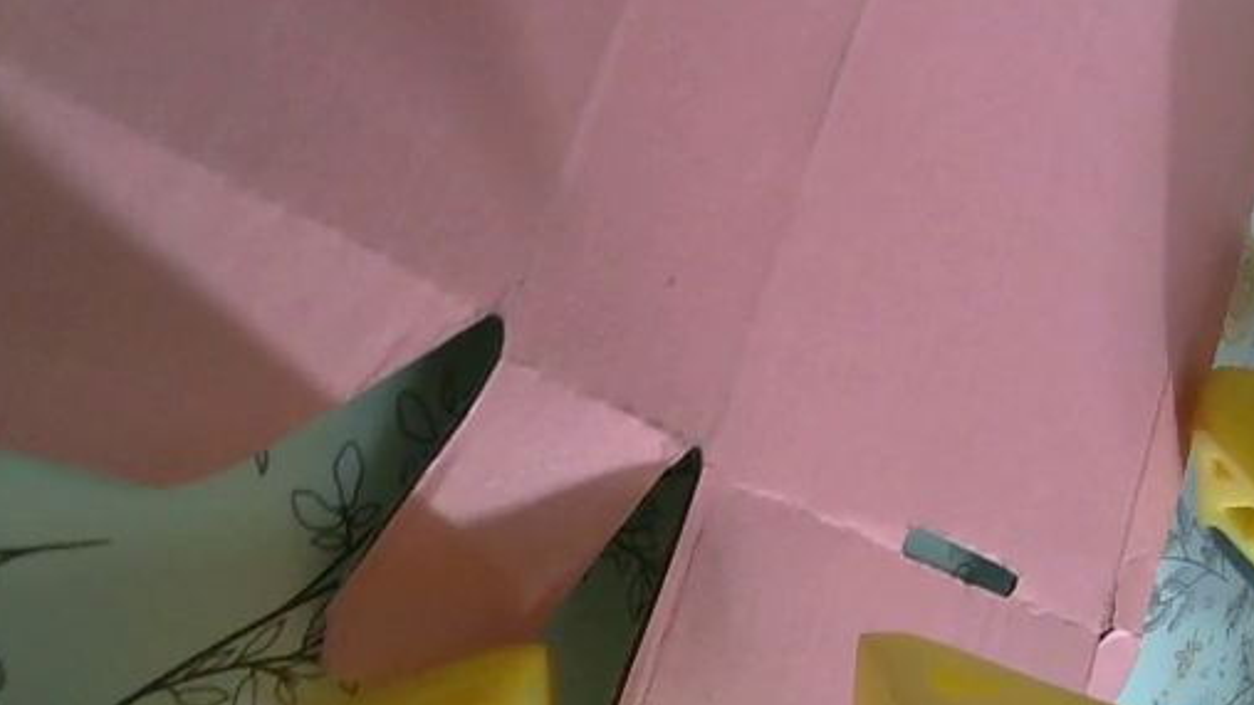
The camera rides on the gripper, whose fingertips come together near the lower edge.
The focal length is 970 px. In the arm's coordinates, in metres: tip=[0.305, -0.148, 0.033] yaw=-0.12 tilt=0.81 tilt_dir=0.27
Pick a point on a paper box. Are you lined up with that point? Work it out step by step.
Paper box: pixel (827, 82)
Where the gripper would land if lowered vertically: (592, 623)
Offset right in the image ~ 0.034 m
Offset up in the image ~ 0.060 m
Image right, in the arm's axes = (cos(yaw), sin(yaw)) = (cos(-0.12), sin(-0.12)) = (0.993, -0.120)
Image up, in the arm's axes = (-sin(yaw), cos(yaw)) = (0.120, 0.993)
Move = offset right * image right + offset up * image up = 0.034 * (0.993, -0.120) + 0.060 * (0.120, 0.993) = (0.041, 0.055) m
Goal = tip + move = (0.305, -0.148) + (0.041, 0.055) = (0.346, -0.093) m
Distance to move = sqrt(0.041**2 + 0.055**2) = 0.069 m
Lined up (within 0.02 m)? 0.069 >= 0.02, so no
